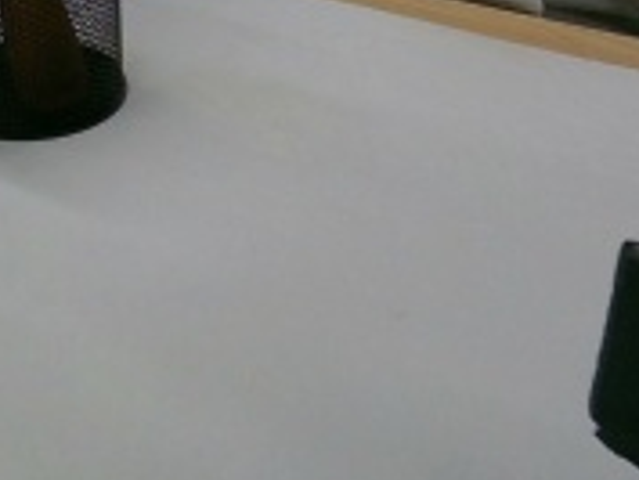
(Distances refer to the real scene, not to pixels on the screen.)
direct distance pixel 474,27–pixel 178,37: 0.182m.
direct distance pixel 528,384–pixel 395,240: 0.067m.
direct distance pixel 178,182–pixel 424,203: 0.088m.
pixel 395,240 depth: 0.275m.
